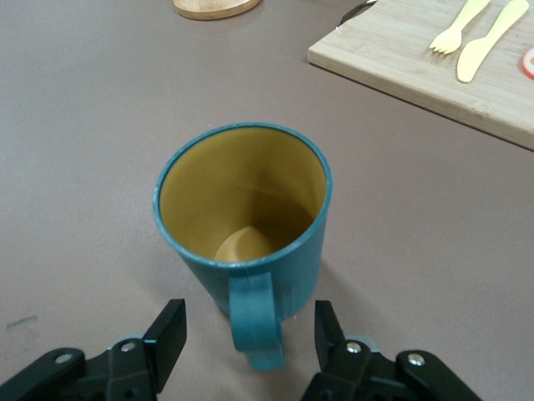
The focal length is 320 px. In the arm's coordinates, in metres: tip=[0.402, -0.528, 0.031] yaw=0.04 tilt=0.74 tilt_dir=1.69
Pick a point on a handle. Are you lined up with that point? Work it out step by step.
Handle: pixel (249, 327)
Where the gripper would land if lowered vertically: (249, 326)
Offset right in the image: about 0.006 m
Offset up in the image: about -0.013 m
Image right, in the arm's axes = (cos(yaw), sin(yaw)) = (cos(0.04), sin(0.04)) = (0.999, 0.040)
Image up, in the arm's axes = (-sin(yaw), cos(yaw)) = (-0.040, 0.999)
Move = offset right * image right + offset up * image up = 0.006 * (0.999, 0.040) + (-0.013) * (-0.040, 0.999) = (0.007, -0.013) m
Goal = tip + move = (0.402, -0.528) + (0.007, -0.013) = (0.409, -0.541) m
Length of the move = sqrt(0.007^2 + (-0.013)^2) = 0.015 m
Lined up (within 0.02 m)? 0.015 < 0.02, so yes
